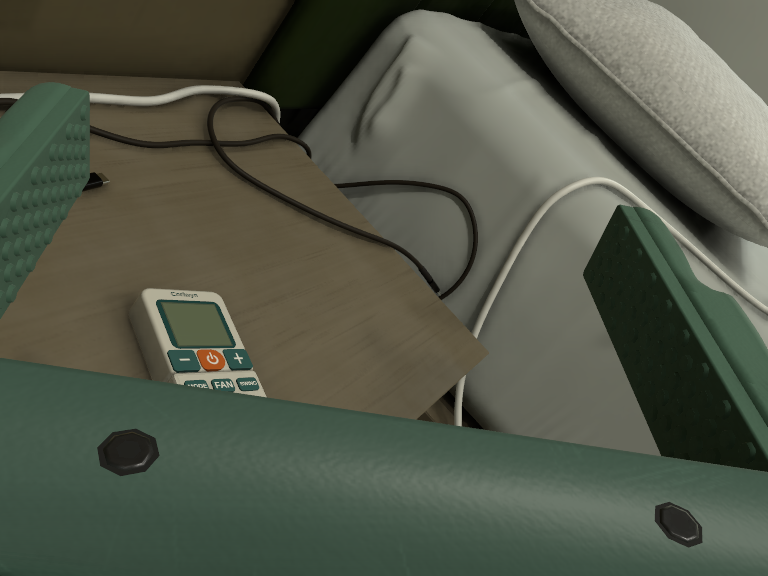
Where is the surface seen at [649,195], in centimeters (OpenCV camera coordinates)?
(29.6, -10.3, 78.6)

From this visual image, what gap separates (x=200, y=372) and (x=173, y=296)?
5.0 centimetres

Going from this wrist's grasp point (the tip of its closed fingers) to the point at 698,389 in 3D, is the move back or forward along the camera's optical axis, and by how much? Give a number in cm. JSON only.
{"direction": "back", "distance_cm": 3.5}

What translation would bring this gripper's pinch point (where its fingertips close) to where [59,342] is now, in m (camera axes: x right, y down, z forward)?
(-0.155, 0.048, 0.197)

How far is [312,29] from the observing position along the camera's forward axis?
2.099 ft

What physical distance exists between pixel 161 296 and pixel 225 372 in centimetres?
5.5

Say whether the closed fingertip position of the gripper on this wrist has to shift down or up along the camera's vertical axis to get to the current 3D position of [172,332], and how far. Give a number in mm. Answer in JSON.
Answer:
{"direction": "down", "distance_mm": 44}

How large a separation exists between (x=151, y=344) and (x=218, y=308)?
0.050m

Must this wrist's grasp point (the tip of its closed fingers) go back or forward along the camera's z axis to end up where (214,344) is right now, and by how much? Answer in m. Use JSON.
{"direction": "forward", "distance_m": 0.233}

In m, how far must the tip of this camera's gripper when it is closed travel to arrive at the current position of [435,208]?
0.559

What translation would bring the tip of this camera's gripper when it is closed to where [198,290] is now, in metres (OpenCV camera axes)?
(-0.110, 0.022, 0.286)

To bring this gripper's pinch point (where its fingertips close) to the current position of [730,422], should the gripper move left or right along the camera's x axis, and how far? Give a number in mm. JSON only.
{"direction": "right", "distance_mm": 58}

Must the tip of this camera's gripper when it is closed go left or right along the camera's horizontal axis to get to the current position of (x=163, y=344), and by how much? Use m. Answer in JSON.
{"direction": "left", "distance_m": 0.108}

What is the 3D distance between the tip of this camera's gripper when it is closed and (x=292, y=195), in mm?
447

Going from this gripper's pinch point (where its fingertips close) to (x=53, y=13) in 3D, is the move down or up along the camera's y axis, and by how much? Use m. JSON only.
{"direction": "up", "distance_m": 0.158}

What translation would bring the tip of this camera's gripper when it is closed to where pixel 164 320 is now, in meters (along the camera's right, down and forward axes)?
(-0.111, 0.038, 0.223)

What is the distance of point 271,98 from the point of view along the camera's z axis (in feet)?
2.121

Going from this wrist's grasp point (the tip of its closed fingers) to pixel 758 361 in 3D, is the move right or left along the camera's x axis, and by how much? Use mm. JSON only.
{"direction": "right", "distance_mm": 67}

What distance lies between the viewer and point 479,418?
28.64 inches

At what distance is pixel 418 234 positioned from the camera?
0.716 metres
